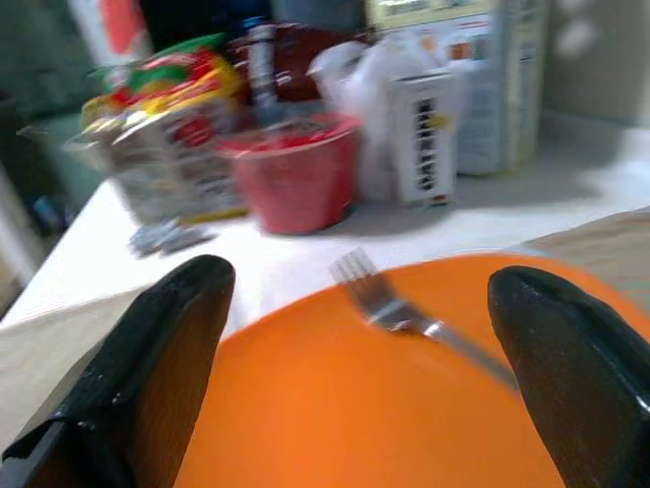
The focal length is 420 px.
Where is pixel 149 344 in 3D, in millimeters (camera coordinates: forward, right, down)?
(65, -28, 16)

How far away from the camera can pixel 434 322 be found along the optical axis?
22.7cm

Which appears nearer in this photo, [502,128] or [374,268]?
[374,268]

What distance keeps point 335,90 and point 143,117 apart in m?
0.187

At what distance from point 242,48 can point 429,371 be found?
389 mm

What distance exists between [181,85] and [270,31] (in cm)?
10.6

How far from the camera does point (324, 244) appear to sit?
0.349 meters

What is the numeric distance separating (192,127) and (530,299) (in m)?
0.370

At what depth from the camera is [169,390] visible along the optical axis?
68mm

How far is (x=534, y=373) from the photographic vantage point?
0.082m

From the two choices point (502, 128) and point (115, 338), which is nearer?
point (115, 338)

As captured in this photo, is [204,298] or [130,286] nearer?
[204,298]

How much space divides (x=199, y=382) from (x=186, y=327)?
0.049 ft

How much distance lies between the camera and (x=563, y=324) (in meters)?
0.072

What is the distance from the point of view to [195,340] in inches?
3.06

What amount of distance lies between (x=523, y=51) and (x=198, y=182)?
32.3 cm

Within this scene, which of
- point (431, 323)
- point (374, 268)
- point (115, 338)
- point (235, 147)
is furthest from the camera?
point (235, 147)

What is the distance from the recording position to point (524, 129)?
0.399m

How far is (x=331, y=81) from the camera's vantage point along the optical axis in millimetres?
350

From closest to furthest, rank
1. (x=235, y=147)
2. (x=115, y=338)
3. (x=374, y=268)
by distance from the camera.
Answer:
(x=115, y=338) < (x=374, y=268) < (x=235, y=147)

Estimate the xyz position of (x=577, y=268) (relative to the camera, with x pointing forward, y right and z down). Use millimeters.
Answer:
(258, 156, 16)

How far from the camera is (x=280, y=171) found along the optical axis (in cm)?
33.6

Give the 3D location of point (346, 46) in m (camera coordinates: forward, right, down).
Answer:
(0.366, 0.017, -0.175)
